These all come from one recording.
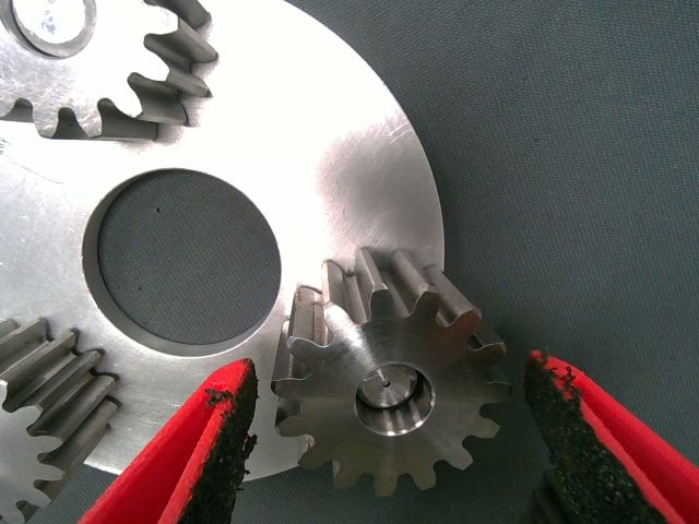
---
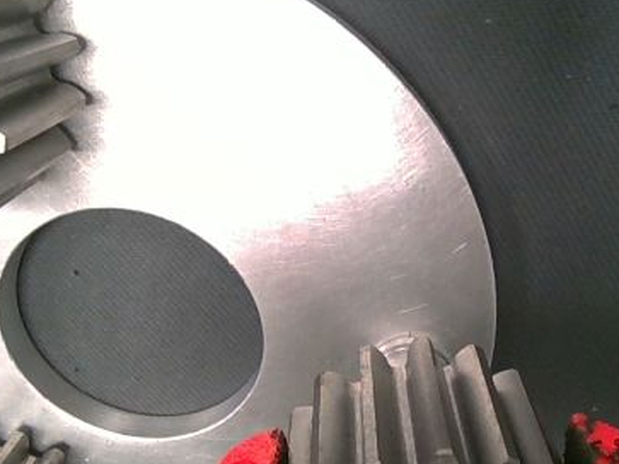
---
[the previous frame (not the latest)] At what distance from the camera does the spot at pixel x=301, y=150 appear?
Roughly 10.2 cm from the viewpoint.

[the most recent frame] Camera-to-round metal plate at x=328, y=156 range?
Estimated at 10.9 cm.

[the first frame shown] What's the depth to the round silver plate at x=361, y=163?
Depth: 10.4 cm.

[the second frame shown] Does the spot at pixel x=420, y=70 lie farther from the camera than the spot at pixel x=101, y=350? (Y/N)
N

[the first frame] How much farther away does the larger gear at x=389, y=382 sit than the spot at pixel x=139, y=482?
I'd say 3.1 cm.

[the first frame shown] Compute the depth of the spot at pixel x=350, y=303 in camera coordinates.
The camera is 8.9 cm from the spot at pixel x=350, y=303.

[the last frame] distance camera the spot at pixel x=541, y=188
It's roughly 11.5 cm from the lens.

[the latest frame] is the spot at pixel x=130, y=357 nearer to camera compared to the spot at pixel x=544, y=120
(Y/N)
N

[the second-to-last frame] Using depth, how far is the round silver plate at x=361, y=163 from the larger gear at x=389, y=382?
Somewhere around 5.2 cm.

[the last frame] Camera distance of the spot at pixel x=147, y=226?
12.3 cm.

